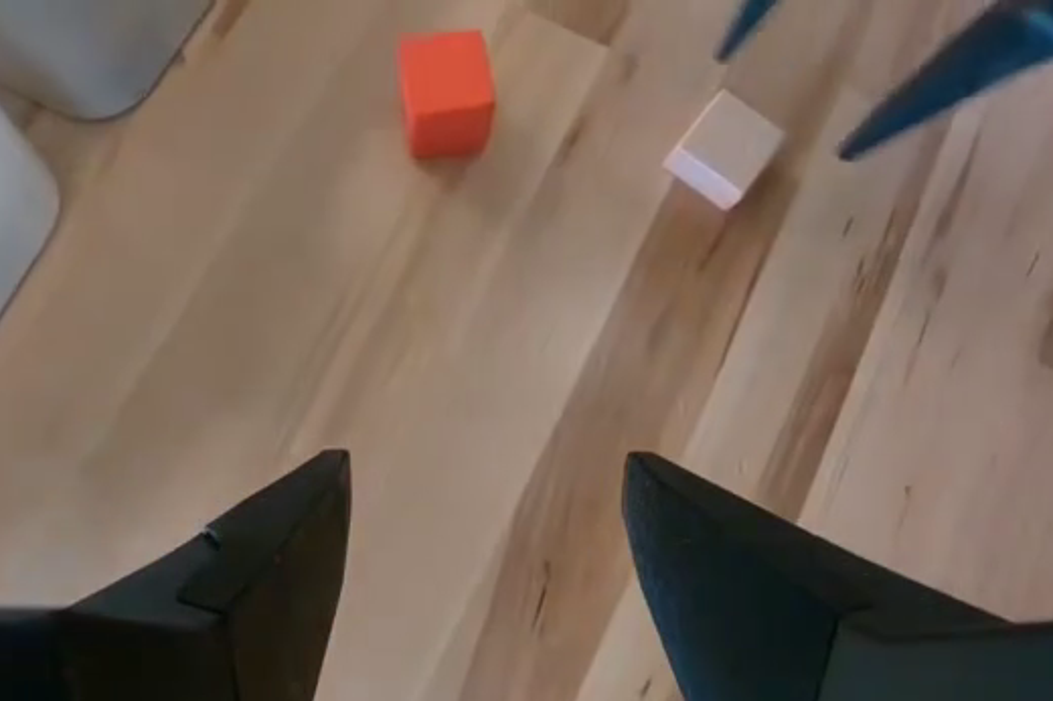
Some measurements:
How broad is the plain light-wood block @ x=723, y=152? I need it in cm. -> Around 2.9 cm
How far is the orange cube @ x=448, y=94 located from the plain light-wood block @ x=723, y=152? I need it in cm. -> Around 10.2 cm
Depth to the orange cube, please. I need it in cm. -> Around 21.9 cm
